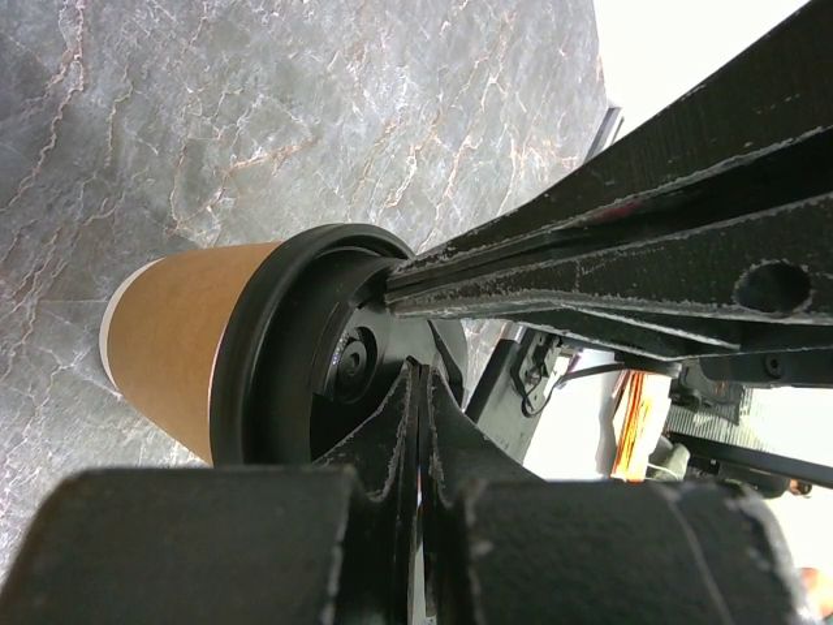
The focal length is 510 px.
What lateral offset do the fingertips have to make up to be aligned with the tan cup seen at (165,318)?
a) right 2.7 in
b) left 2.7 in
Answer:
b
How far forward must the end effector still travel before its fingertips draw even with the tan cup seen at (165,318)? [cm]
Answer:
0.6 cm
